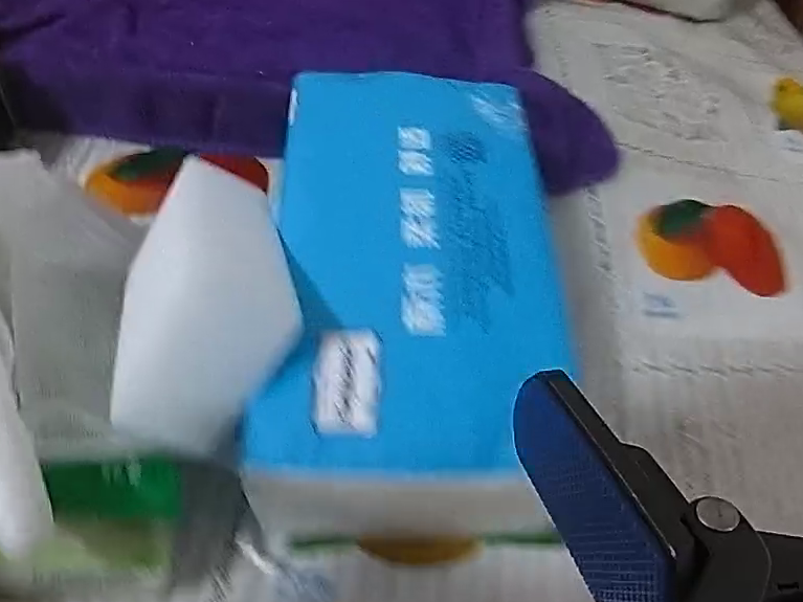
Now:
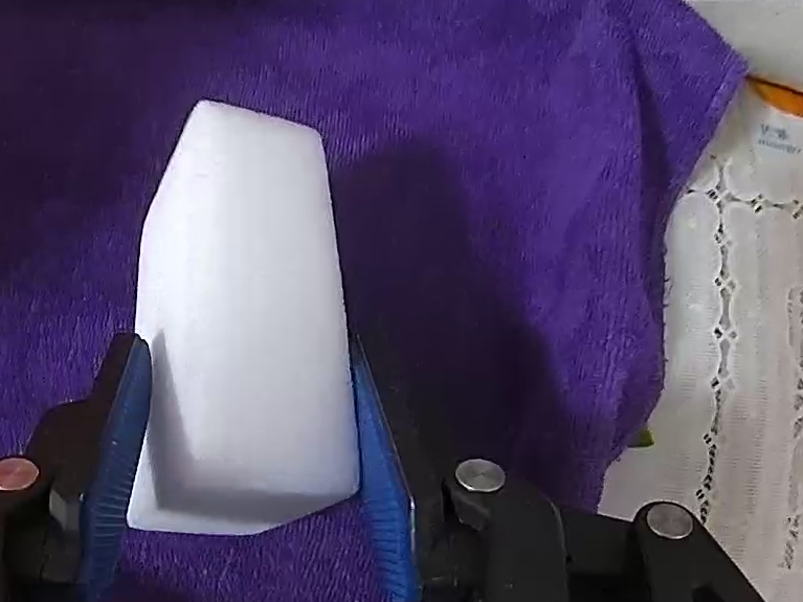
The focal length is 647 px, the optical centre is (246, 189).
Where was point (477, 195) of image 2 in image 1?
[436, 7]
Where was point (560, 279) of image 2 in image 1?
[477, 8]
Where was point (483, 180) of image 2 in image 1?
[437, 3]
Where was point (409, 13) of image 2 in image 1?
out of view
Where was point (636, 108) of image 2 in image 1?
out of view
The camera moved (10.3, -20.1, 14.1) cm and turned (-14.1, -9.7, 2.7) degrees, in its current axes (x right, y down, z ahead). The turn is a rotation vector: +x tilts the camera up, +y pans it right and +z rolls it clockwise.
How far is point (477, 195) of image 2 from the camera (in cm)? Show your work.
Same point in image 1: (436, 7)
Lens distortion: too large to triangulate
Depth by eye: about 16.2 cm
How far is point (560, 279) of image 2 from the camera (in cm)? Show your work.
Same point in image 1: (477, 8)
Lens distortion: too large to triangulate
Depth by eye: about 12.8 cm
